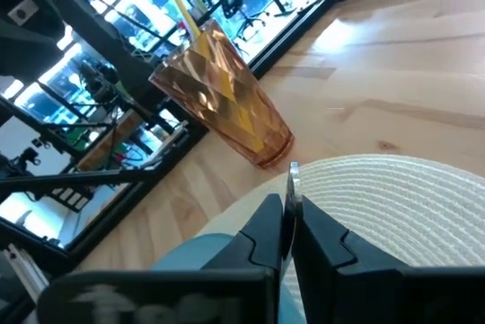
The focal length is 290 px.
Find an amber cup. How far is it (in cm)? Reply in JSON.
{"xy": [204, 76], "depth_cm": 27.1}
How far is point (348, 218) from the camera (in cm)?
22.6
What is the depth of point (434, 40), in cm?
30.6
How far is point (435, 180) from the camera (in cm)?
20.0
